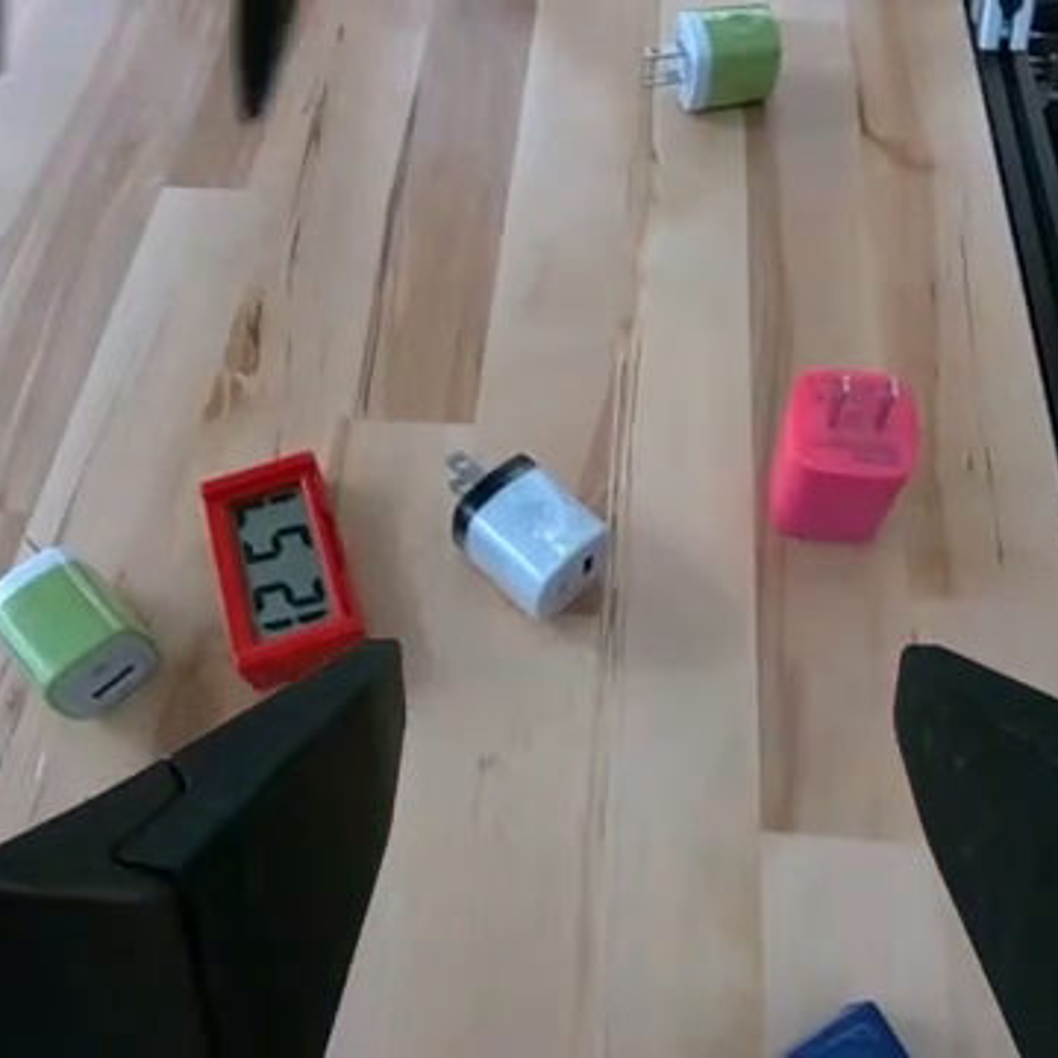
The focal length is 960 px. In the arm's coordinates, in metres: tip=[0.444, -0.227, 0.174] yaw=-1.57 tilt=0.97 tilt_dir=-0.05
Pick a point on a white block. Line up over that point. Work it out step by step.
White block: at (533, 545)
Where the gripper would land: (570, 972)
Error right in the image ≈ -0.012 m
Error up in the image ≈ 0.097 m
Image right, in the arm's axes = (cos(yaw), sin(yaw)) = (cos(-1.57), sin(-1.57)) = (0.001, -1.000)
Image up, in the arm's axes = (-sin(yaw), cos(yaw)) = (1.000, 0.001)
Move = error right · image right + error up · image up = -0.012 · (0.001, -1.000) + 0.097 · (1.000, 0.001) = (0.097, 0.012) m
Goal = tip + move = (0.444, -0.227) + (0.097, 0.012) = (0.541, -0.215) m
Distance to move = √(0.097² + 0.012²) = 0.098 m
Lined up to begin with (within 0.02 m)? 0.098 ≥ 0.02, so no
